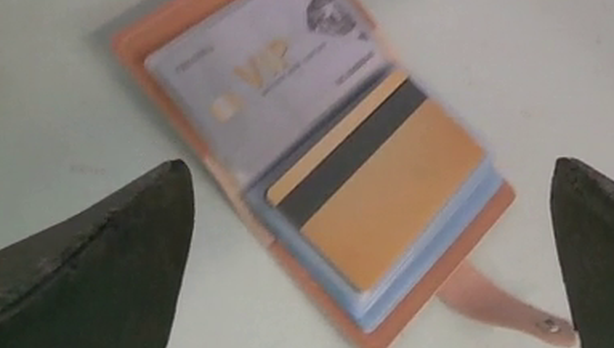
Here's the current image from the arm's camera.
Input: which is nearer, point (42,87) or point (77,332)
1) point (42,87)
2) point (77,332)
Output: 2) point (77,332)
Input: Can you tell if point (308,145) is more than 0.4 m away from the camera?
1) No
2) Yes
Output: 1) No
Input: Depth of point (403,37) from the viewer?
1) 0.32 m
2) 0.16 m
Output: 1) 0.32 m
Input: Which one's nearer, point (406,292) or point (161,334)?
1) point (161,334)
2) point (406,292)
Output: 1) point (161,334)
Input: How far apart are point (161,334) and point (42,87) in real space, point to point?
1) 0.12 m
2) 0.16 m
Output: 2) 0.16 m
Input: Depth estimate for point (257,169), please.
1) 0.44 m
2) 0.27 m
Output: 2) 0.27 m
